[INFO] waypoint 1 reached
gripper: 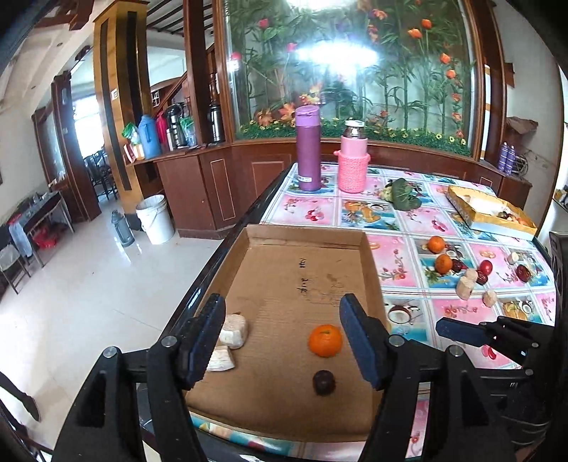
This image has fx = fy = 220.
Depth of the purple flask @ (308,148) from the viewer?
50.7 cm

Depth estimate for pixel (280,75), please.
112.9 cm

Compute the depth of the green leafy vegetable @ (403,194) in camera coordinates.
45.8 cm

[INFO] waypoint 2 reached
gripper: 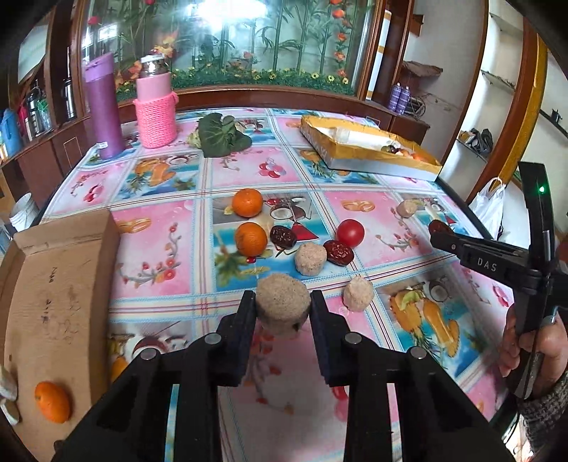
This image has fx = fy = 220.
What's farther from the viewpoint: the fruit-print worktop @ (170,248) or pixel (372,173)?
Pixel (372,173)

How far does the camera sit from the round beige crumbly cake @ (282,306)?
10.6 cm

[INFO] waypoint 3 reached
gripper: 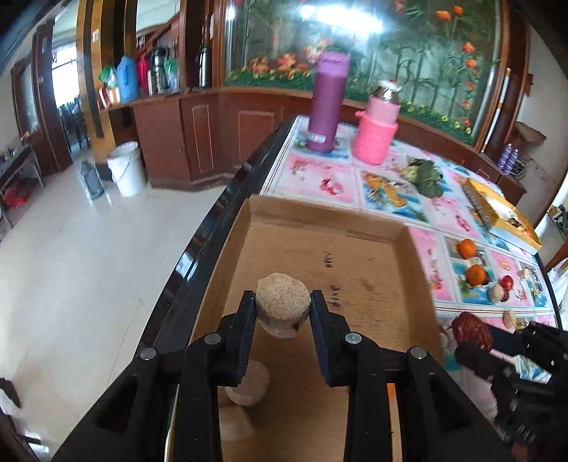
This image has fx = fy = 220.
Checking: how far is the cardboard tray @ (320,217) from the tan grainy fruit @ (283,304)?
17.1 cm

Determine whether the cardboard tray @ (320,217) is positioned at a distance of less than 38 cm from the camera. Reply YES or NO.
YES

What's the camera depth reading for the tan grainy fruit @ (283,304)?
10.7 cm

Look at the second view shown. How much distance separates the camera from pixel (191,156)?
32.6 cm

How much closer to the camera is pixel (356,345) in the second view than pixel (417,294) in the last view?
12.6 cm

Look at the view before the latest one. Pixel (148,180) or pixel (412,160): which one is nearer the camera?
Pixel (148,180)

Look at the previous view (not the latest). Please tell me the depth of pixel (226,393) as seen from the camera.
12.0 cm

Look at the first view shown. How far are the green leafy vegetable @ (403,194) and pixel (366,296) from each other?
31.3 cm

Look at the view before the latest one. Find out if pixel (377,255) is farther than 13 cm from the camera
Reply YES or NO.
YES

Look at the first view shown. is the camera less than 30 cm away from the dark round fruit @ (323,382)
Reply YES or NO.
YES

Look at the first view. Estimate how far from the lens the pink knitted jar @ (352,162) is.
49.3 cm

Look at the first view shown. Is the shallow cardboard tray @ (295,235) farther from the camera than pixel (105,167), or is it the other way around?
Pixel (105,167)

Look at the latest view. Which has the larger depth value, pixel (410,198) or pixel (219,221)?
Pixel (410,198)

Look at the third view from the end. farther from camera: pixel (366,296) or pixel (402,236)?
Pixel (402,236)

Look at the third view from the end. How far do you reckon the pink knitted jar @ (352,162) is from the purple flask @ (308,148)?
11.5 cm

